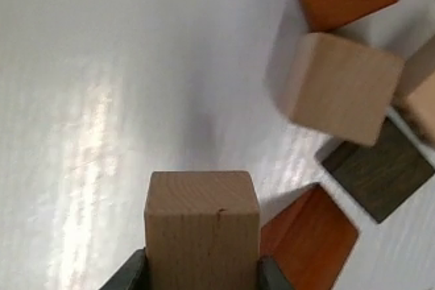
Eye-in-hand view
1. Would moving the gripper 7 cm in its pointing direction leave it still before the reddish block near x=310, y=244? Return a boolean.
False
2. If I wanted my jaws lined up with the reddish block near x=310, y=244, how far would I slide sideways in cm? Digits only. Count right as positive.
3.7
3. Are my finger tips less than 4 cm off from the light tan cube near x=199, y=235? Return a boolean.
True
